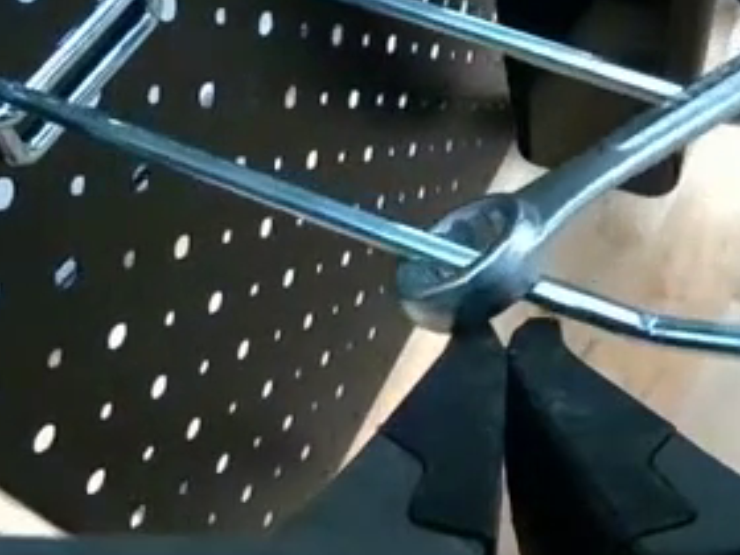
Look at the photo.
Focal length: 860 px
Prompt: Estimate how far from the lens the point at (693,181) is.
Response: 16.3 inches

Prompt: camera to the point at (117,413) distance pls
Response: 8.1 inches

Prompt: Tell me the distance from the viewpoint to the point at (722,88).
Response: 4.7 inches

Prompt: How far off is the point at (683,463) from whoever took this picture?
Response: 2.7 inches

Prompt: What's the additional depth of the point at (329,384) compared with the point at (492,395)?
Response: 8.8 inches

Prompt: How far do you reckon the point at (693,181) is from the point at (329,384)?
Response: 8.8 inches

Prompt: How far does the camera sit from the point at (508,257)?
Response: 4.3 inches

